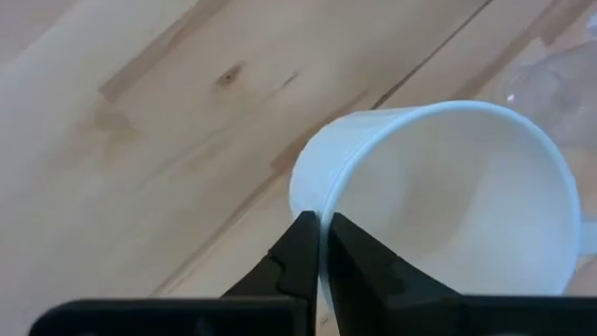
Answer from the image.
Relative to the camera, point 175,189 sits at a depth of 23.0cm.
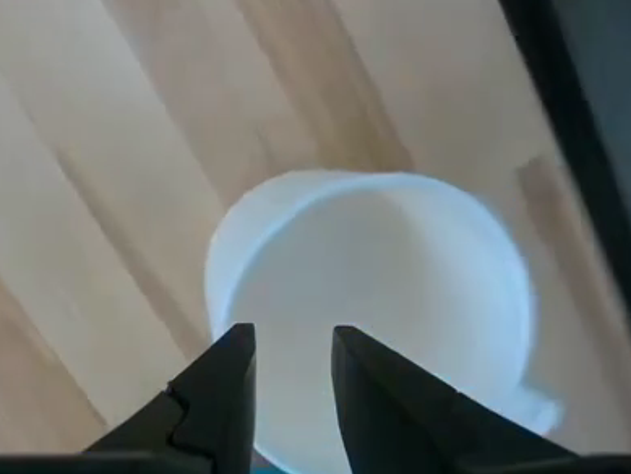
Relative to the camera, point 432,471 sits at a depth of 6.3cm.
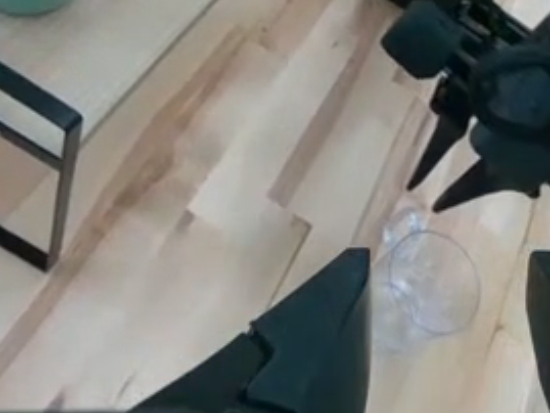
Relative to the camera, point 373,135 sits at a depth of 59.1cm.
